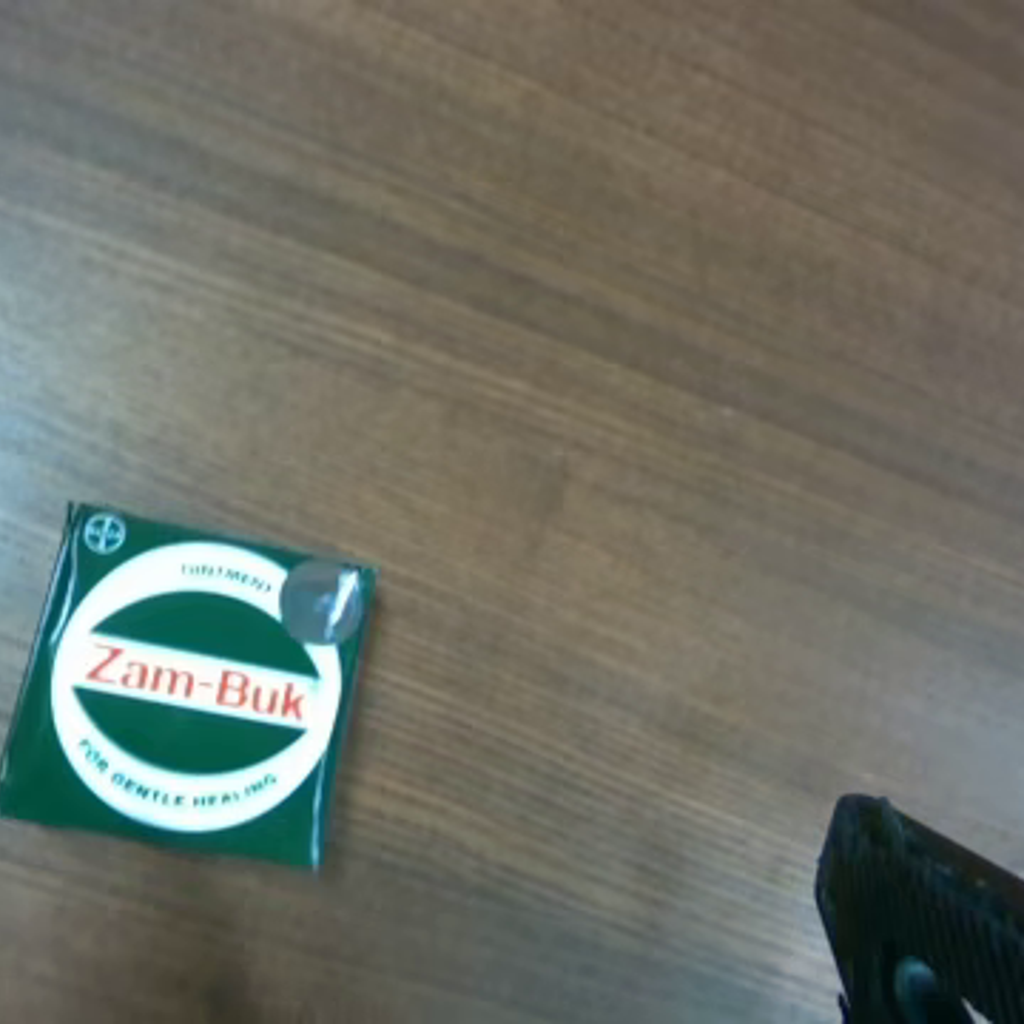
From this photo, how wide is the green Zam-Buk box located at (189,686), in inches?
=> Approx. 2.5 inches
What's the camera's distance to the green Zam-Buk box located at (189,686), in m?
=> Approx. 0.179 metres
